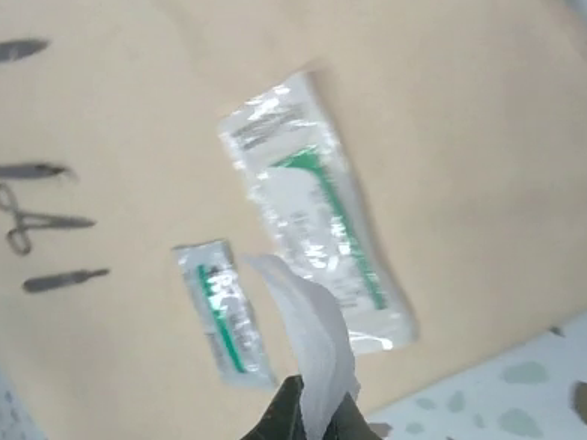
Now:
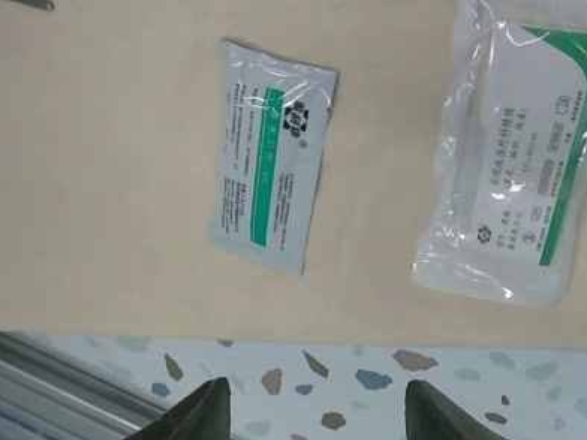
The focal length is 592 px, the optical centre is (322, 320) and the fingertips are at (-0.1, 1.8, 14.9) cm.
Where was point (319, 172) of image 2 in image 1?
[249, 306]
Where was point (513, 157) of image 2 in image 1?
[315, 242]
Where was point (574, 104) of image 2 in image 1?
[320, 193]
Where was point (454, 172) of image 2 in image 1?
[299, 269]
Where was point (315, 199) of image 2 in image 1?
[255, 325]
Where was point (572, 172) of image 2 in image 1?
[352, 234]
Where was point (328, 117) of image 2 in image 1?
[234, 268]
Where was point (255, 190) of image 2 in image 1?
[220, 334]
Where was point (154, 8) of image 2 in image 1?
[142, 248]
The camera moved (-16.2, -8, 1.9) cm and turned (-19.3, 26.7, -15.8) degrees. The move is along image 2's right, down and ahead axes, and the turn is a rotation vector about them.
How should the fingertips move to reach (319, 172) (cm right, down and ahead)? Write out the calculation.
In image 1: (249, 306)
Lens distortion: small
Without the rotation = (249, 306) rotated by (19.3, -26.7, 15.8) degrees = (-51, -1)
Disparity in x = -51 - 319 = -370 px
Pixels from centre = -51 - 322 = -373 px
Depth = (focal length * move right - pixels from centre * move ahead) / disparity = (592 * (-16.2) - (-373) * 1.9) / (-370) = (-9590.4 - (-708.7)) / (-370) = -8881.7 / (-370) = 24.0 cm
Right of the camera = (x - centre x) * depth / focal length = (319 - 322) * 24.0 / 592 = -0.1 cm
Down from the camera = (y - centre y) * depth / focal length = (172 - 320) * 24.0 / 592 = -6.0 cm
From the fingertips = (right, down, depth) - fingertips = (-0.1, -6.0, 24.0) - (-0.1, 1.8, 14.9) = (0.0, -7.8, 9.1) cm
Between the fingers? no
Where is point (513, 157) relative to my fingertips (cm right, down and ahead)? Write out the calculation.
In image 1: (315, 242)
Lens distortion: small
Without the rotation = (315, 242) rotated by (19.3, -26.7, 15.8) degrees = (59, -48)
Disparity in x = 59 - 513 = -454 px
Pixels from centre = 59 - 322 = -263 px
Depth = (focal length * move right - pixels from centre * move ahead) / disparity = (592 * (-16.2) - (-263) * 1.9) / (-454) = (-9590.4 - (-499.7)) / (-454) = -9090.7 / (-454) = 20.0 cm
Right of the camera = (x - centre x) * depth / focal length = (513 - 322) * 20.0 / 592 = 6.5 cm
Down from the camera = (y - centre y) * depth / focal length = (157 - 320) * 20.0 / 592 = -5.5 cm
From the fingertips = (right, down, depth) - fingertips = (6.5, -5.5, 20.0) - (-0.1, 1.8, 14.9) = (6.6, -7.3, 5.1) cm
Between the fingers? no
